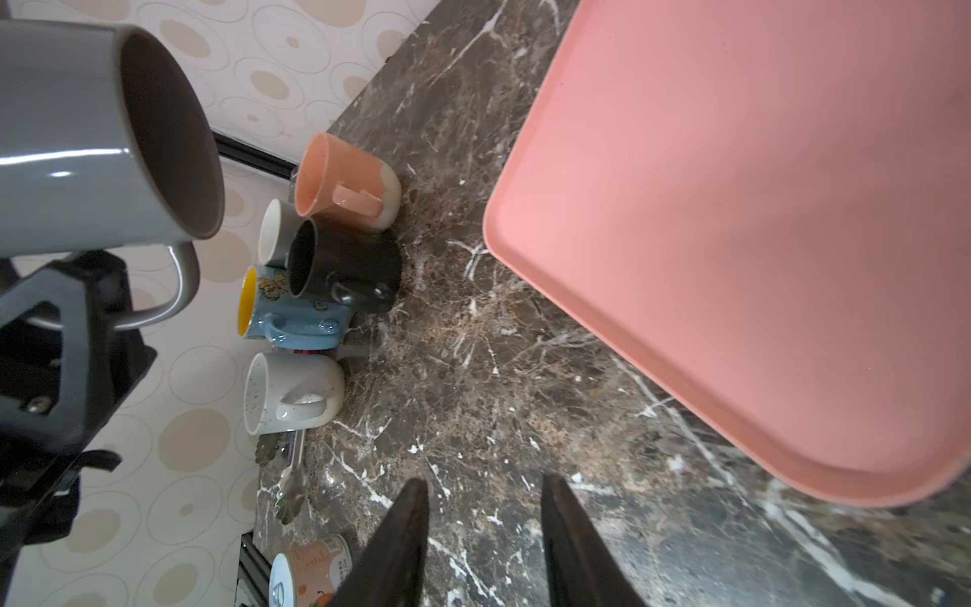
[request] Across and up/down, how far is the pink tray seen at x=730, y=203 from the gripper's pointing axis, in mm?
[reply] The gripper should go 130 mm right and 50 mm up.
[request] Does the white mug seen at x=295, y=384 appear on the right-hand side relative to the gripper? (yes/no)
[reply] No.
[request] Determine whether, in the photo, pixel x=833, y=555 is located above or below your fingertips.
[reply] In the photo, pixel x=833, y=555 is below the fingertips.
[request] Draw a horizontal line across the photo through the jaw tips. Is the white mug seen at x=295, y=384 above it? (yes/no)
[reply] Yes.
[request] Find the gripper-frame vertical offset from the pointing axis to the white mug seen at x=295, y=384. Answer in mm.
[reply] The gripper's vertical error to the white mug seen at x=295, y=384, expressed in its own frame, is 174 mm down.
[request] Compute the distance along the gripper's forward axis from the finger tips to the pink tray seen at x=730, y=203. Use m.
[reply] Approx. 0.117 m.
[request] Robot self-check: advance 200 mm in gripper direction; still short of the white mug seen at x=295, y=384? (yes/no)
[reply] Yes.
